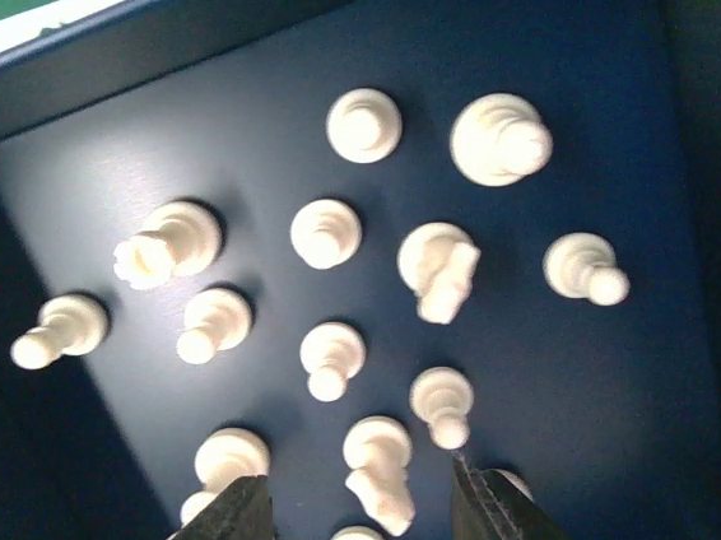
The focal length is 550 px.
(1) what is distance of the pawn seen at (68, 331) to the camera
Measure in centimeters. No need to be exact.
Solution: 13
